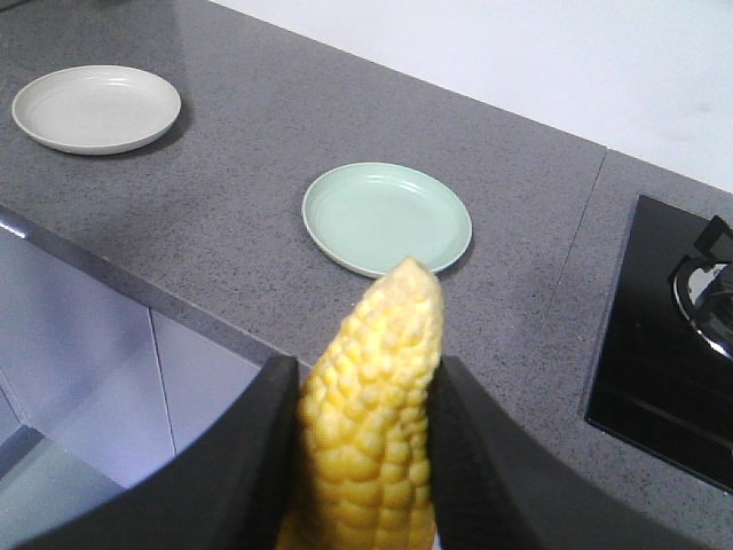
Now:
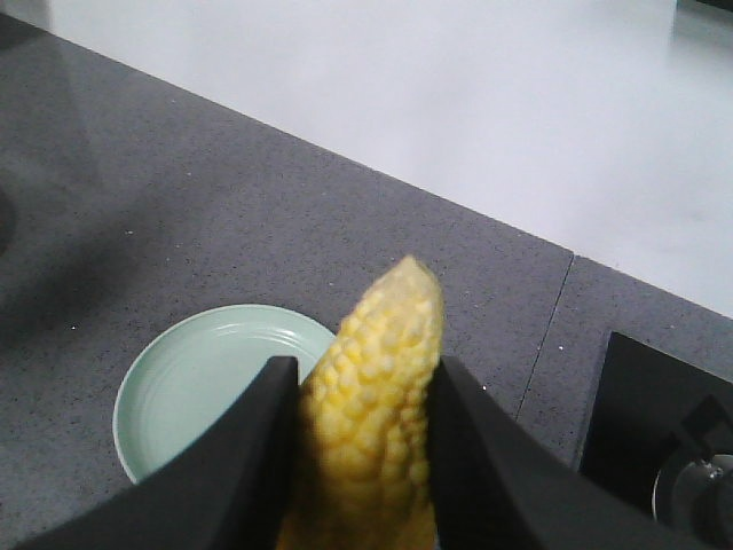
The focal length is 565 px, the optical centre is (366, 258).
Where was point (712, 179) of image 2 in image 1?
[715, 75]
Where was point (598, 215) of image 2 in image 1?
[627, 113]
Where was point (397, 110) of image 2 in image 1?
[469, 34]
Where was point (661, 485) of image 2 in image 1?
[679, 277]
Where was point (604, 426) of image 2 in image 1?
[636, 247]
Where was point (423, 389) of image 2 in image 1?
moved
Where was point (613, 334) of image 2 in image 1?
[640, 197]
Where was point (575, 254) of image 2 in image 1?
[608, 149]
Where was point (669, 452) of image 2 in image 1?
[684, 263]
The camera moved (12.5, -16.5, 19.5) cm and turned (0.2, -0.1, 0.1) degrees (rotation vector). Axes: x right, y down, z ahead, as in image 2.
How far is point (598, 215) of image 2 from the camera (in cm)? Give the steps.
In image 1: (627, 113)
Lens distortion: small
With the camera's turn undone = (627, 113) rotated by (-0.2, 0.1, -0.1) degrees = (628, 115)
Parallax in y = 115 - 215 = -100 px
Pixels from centre = 115 - 258 = -143 px
Depth = (focal length * move down - pixels from centre * move ahead) / parallax = (565 * (-16.5) - (-143) * 19.5) / (-100) = (-9322.5 - (-2788.5)) / (-100) = -6534 / (-100) = 65.3 cm
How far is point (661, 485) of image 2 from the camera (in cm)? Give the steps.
In image 1: (679, 277)
Lens distortion: small
With the camera's turn undone = (679, 277) rotated by (-0.2, 0.1, -0.1) degrees = (680, 278)
Parallax in y = 278 - 485 = -207 px
Pixels from centre = 278 - 258 = 20 px
Depth = (focal length * move down - pixels from centre * move ahead) / parallax = (565 * (-16.5) - 20 * 19.5) / (-207) = (-9322.5 - 390) / (-207) = -9712.5 / (-207) = 46.9 cm
